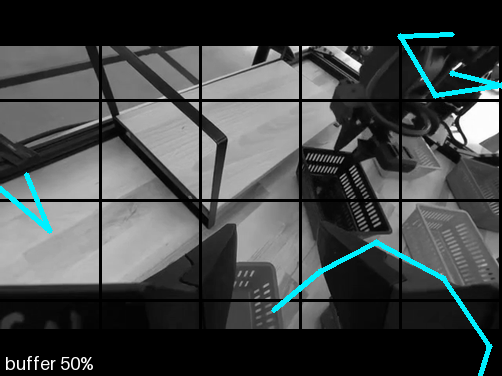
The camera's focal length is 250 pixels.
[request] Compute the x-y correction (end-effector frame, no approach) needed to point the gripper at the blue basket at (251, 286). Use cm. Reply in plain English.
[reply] Pointing the fingers straight at the blue basket at (251, 286) calls for a shift of 1.3 centimeters to the left and 15.7 centimeters down.
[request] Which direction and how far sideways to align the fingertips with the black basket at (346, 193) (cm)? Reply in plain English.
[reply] The off-center distance of the black basket at (346, 193) from the gripper centerline is 15.5 centimeters to the right.
